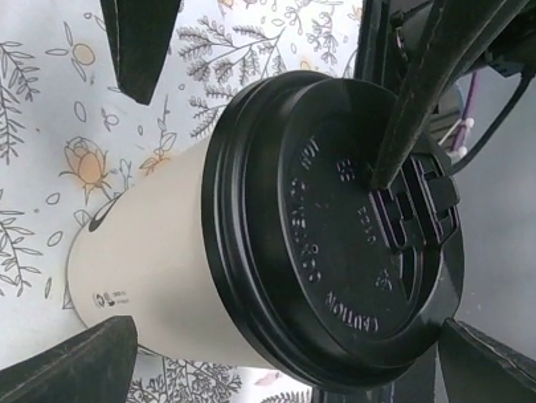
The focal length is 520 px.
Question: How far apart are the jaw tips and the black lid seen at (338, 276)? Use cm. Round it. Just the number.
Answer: 3

